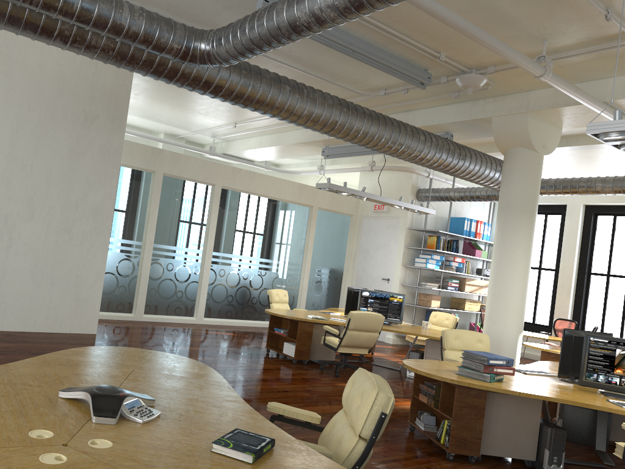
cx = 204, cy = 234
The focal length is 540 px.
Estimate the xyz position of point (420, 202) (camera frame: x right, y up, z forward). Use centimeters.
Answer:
(525, 78, 1312)

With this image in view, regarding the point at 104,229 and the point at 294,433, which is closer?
the point at 294,433

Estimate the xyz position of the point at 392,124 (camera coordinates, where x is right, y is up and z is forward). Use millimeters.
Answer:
(2618, 1523, 7522)

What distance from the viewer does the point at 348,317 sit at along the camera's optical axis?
309 inches

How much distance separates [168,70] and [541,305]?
716 inches

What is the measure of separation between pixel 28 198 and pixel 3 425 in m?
6.25

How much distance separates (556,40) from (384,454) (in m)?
4.89

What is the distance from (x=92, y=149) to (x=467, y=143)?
748 centimetres

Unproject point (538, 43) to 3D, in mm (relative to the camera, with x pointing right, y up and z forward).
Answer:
(3804, 2181, 6171)

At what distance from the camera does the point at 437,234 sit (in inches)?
525

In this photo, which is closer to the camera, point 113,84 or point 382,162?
point 113,84

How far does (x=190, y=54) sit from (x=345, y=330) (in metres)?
4.68

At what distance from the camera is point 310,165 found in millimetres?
15102

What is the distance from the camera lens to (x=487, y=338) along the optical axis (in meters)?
6.98

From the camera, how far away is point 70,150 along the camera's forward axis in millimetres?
8392

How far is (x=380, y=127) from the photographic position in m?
7.37

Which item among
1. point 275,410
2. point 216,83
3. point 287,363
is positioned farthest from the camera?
point 287,363

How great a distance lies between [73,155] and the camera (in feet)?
27.6

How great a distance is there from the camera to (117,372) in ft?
11.2

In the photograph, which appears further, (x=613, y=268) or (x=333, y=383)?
(x=613, y=268)

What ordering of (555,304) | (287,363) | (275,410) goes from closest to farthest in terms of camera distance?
(275,410) < (287,363) < (555,304)

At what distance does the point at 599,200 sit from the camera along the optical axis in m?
12.8

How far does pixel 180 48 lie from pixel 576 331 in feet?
16.2
